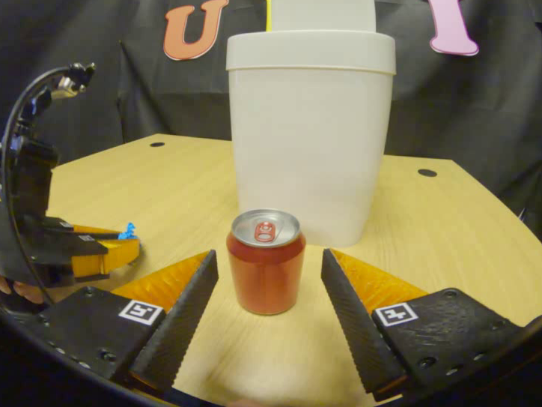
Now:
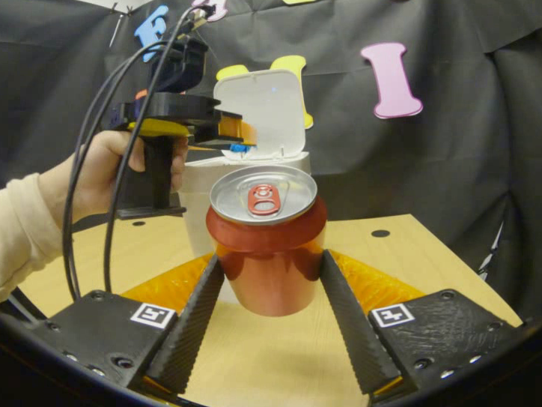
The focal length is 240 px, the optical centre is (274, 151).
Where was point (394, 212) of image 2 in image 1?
[439, 155]
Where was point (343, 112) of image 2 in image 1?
[398, 38]
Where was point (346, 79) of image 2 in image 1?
[402, 10]
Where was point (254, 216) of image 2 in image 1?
moved
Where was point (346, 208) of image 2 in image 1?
[393, 137]
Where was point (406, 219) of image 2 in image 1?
[450, 164]
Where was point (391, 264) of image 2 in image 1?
[446, 203]
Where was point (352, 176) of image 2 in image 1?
[402, 108]
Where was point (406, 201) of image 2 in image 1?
[453, 142]
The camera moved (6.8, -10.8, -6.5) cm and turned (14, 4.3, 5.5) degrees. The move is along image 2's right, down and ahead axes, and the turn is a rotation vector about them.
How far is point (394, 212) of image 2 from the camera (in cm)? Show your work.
In image 1: (439, 155)
Lens distortion: too large to triangulate
Depth by eye ≈ 71.7 cm
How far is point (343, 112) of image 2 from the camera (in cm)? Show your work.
In image 1: (398, 38)
Lens distortion: too large to triangulate
Depth by eye ≈ 74.6 cm
